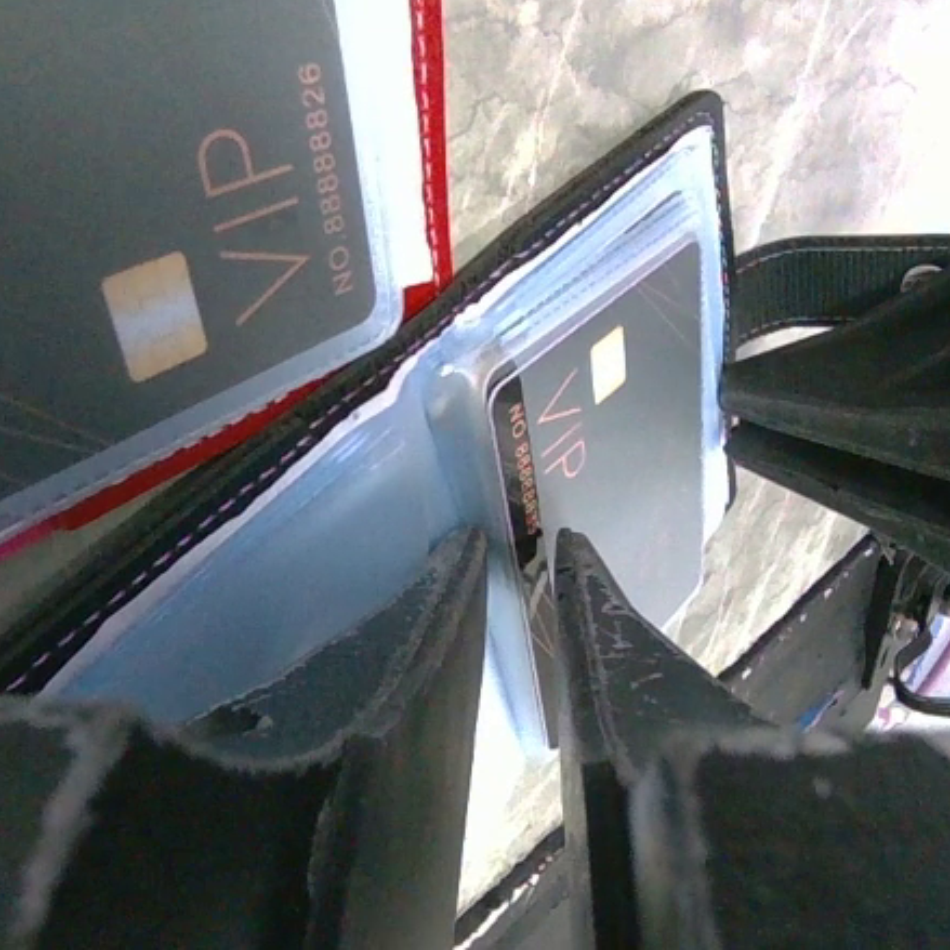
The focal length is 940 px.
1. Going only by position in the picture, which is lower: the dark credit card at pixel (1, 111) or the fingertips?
the fingertips
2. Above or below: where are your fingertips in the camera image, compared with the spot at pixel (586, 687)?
above
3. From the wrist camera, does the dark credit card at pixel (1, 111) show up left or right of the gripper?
left
